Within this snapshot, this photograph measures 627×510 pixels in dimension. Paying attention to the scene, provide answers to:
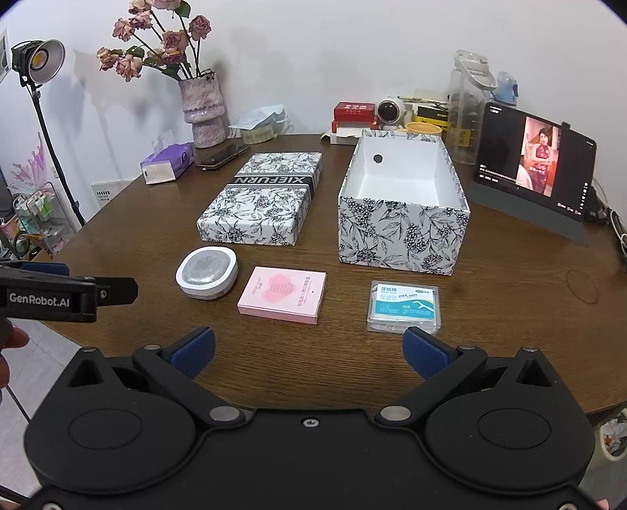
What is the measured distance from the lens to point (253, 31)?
650mm

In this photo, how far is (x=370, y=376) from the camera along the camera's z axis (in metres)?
0.262

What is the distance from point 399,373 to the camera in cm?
26.1

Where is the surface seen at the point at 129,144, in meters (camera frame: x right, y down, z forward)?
(-0.757, -0.471, 0.993)

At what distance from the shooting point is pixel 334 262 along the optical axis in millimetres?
389

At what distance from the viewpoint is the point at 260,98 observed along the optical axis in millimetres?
792

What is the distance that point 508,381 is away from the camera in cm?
6.0

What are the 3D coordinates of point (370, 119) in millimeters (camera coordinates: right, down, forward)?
(158, -352, 677)

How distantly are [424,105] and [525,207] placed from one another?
0.382 meters

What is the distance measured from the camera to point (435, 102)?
2.139 feet

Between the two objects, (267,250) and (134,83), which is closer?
(267,250)

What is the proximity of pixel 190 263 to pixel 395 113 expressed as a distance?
0.627 metres

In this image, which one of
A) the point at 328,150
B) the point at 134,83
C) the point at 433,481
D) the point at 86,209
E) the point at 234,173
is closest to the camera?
the point at 433,481

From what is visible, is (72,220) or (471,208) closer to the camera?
(471,208)

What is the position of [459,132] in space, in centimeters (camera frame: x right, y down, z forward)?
(36.1, -29.8, 58.7)

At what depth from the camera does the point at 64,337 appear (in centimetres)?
30.8

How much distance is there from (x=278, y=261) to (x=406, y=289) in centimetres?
17.7

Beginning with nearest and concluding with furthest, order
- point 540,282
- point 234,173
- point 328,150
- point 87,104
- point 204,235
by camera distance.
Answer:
point 540,282, point 204,235, point 234,173, point 328,150, point 87,104

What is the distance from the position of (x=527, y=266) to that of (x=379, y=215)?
0.257 m

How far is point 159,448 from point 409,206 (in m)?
0.310

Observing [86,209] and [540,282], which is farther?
[86,209]

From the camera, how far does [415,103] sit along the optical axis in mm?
668

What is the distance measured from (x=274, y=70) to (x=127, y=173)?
2.723ft
